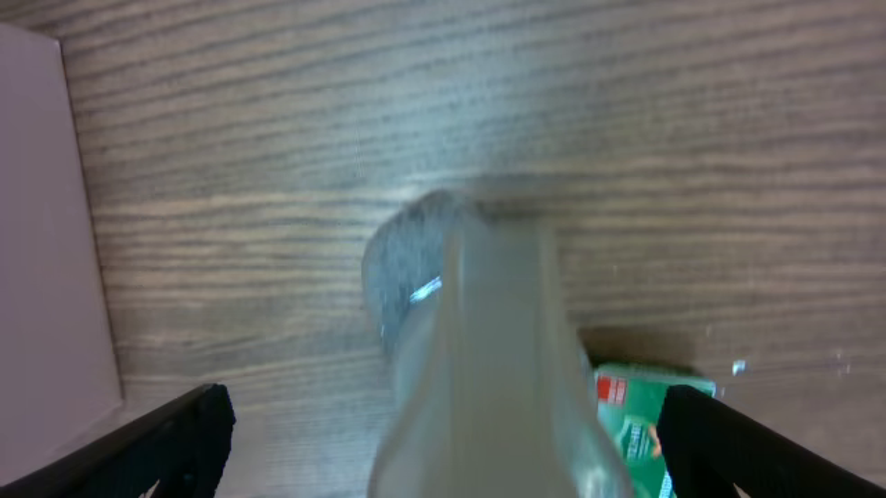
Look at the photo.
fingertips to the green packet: 134 millimeters
